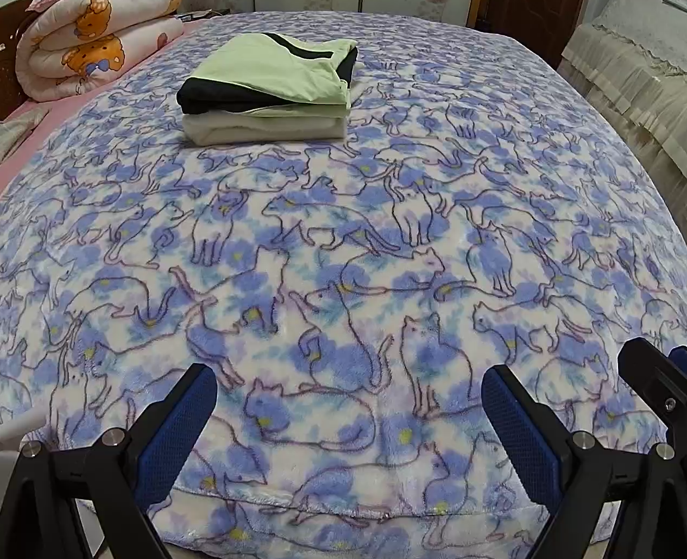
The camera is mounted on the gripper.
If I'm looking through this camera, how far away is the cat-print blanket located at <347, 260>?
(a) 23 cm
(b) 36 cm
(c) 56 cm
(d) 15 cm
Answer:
(b)
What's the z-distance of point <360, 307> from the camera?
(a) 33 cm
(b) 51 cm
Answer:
(a)
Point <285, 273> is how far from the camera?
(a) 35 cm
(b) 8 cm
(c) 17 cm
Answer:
(a)
